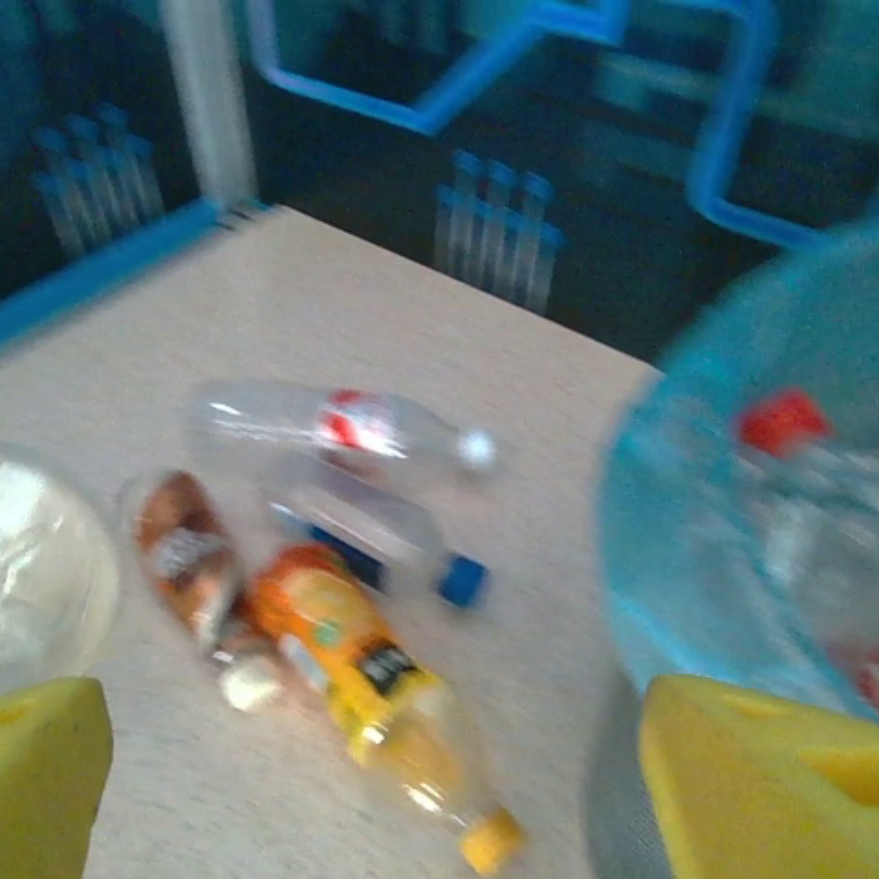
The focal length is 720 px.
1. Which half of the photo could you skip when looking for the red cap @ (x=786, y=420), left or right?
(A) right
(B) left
(B) left
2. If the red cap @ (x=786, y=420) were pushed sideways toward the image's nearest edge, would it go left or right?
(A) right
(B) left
(A) right
